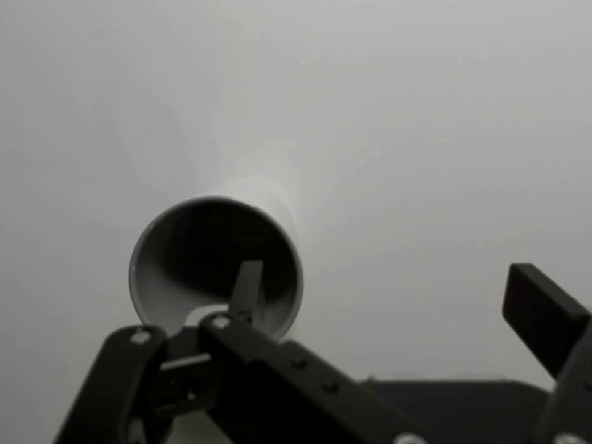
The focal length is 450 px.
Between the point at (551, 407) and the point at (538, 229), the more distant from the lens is the point at (538, 229).
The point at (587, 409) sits 0.077 m from the camera.
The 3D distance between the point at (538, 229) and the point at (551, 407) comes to 0.301 m.
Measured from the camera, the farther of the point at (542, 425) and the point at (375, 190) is the point at (375, 190).
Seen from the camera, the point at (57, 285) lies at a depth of 0.350 m.
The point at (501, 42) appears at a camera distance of 0.313 m.
